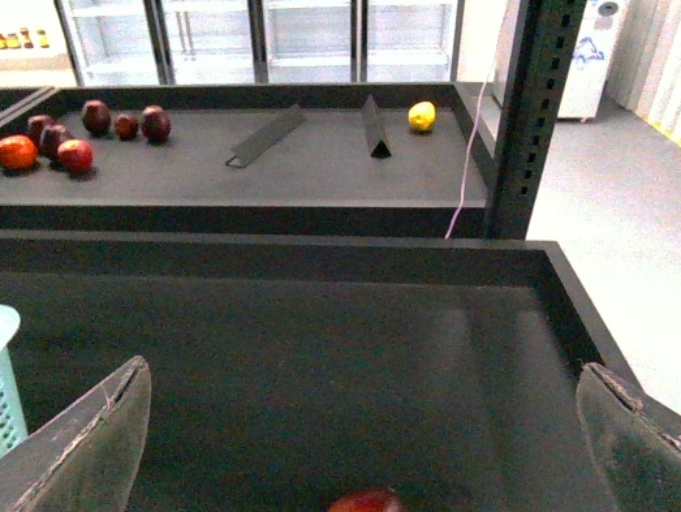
From the viewpoint of this photo, point (465,287) is 805 mm away.
Between point (600,392) and point (423,483), the more distant from the lens is point (423,483).
Seen from the camera, point (80,489) lies at a depth of 72 mm.
The real-world distance between point (465,287) and point (600,392) is approximately 727 mm.
